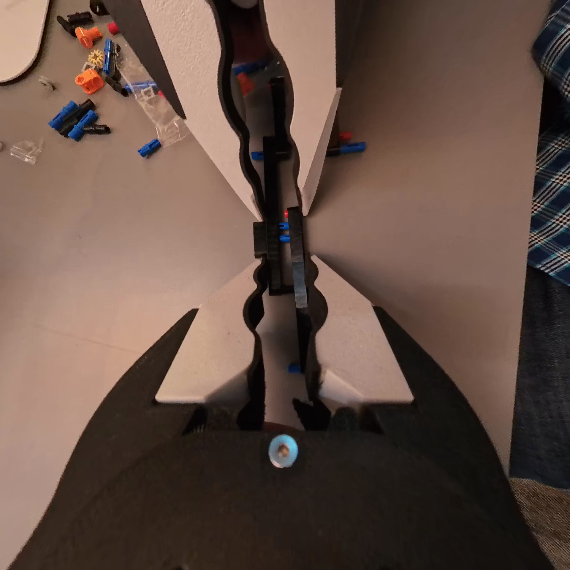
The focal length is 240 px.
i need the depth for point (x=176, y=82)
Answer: about 10.0 centimetres
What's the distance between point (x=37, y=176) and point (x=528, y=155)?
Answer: about 32.9 centimetres
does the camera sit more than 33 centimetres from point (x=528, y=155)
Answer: no
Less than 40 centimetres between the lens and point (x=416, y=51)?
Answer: yes
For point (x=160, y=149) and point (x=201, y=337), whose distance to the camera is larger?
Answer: point (x=160, y=149)
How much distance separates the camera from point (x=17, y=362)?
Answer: about 15.9 centimetres
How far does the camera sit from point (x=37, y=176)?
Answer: about 16.9 centimetres
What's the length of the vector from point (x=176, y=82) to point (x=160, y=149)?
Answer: about 7.9 centimetres
